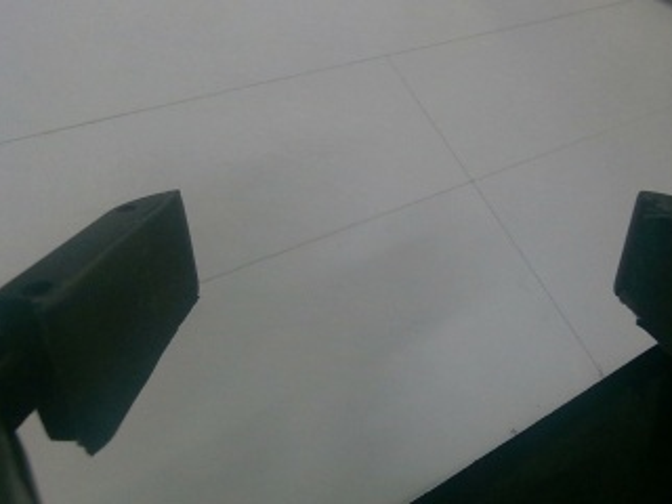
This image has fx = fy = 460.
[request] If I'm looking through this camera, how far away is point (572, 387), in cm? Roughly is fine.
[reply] 18cm.
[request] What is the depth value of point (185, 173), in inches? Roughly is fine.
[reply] 8in.
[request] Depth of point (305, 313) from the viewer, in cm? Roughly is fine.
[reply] 18cm.
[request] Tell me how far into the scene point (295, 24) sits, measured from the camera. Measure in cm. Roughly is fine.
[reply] 26cm.
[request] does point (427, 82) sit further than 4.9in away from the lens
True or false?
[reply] True.
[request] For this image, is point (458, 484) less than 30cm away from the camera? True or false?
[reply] True.
